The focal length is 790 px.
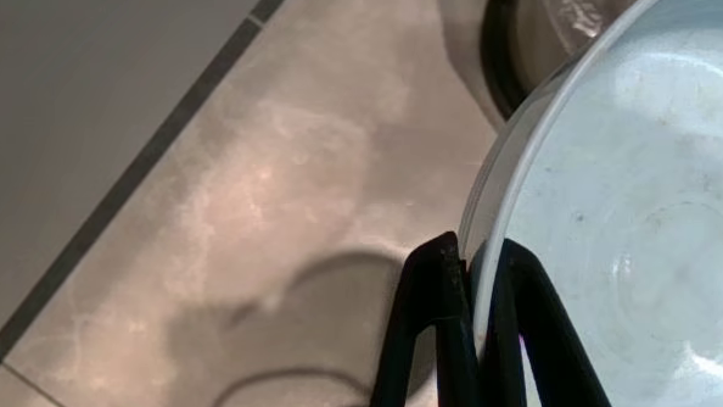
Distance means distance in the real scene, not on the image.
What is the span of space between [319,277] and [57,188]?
23.6cm

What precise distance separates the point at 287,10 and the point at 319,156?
128mm

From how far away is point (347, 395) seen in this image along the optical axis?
0.65 metres

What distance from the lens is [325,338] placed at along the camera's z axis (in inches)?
25.67

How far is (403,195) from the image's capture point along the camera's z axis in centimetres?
67.1

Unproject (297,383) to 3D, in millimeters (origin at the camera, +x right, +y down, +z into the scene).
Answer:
(-53, 150, 646)

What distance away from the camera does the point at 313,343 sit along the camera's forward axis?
65.1 cm

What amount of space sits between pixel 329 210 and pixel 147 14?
0.835 feet

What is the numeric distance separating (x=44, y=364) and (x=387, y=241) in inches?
11.61

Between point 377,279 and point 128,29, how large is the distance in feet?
0.98

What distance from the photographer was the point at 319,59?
68.6cm

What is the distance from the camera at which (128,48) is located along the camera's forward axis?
46.0 centimetres

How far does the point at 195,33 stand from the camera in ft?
1.74

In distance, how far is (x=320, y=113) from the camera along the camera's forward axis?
678mm

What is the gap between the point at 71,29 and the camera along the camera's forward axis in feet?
1.30

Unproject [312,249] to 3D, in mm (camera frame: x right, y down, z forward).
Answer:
(-41, 40, 662)

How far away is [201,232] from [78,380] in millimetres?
155

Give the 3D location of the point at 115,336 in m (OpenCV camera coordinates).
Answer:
(-0.200, 0.110, 0.645)
